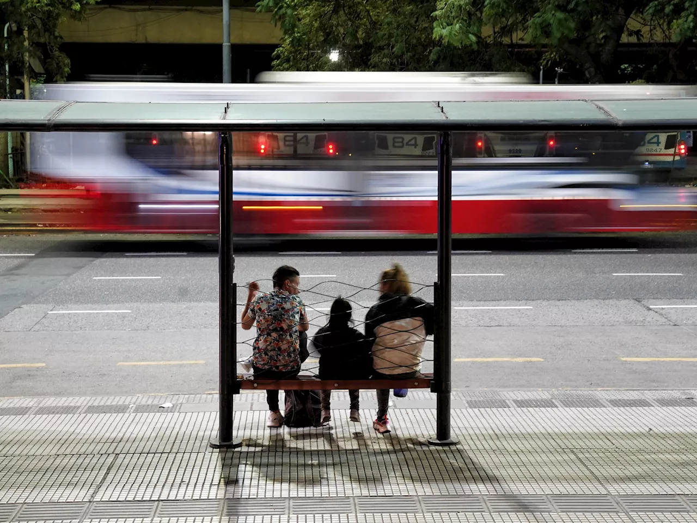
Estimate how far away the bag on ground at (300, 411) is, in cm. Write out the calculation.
Endpoints: (302, 390), (302, 427)
True size: about 28.0 cm
Size in the image = 427 - 390 = 37 px
Focal length: about 870 px
Distance from the camera = focal length * true size / size in the image = 870 * 28.0 / 37 = 658.4 cm
